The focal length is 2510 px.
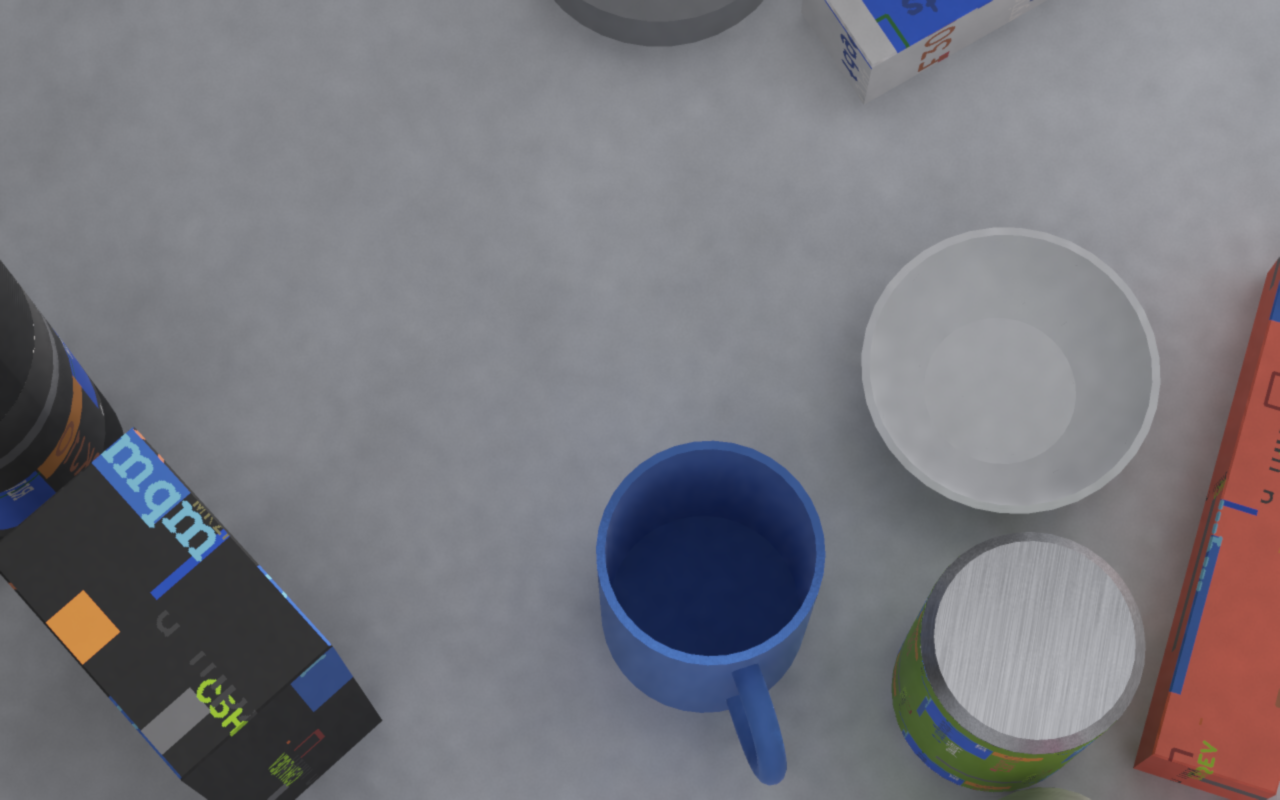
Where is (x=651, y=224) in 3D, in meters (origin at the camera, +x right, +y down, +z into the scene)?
(0.004, -0.068, 0.979)

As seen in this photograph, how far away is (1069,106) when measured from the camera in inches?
39.07

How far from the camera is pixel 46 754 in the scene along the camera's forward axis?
36.36 inches

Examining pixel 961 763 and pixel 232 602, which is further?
pixel 961 763

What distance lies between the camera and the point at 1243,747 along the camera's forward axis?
88.6 centimetres

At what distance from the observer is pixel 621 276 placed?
3.194 ft

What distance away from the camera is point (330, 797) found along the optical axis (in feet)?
3.015

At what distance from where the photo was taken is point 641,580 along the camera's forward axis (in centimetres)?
93.7

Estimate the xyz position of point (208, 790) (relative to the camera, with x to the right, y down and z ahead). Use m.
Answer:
(-0.138, 0.125, 0.803)

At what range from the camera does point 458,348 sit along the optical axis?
3.168ft

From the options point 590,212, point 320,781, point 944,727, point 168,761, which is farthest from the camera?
point 590,212

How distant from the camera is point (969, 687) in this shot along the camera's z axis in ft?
2.686

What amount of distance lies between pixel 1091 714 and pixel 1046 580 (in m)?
0.046

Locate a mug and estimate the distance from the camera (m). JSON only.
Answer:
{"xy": [711, 585], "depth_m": 0.936}

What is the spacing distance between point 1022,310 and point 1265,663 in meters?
0.164

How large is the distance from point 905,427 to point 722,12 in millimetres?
180

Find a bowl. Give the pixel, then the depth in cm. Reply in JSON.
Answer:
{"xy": [1010, 370], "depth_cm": 95.9}

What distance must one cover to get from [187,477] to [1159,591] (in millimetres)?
368

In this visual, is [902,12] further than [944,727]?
Yes
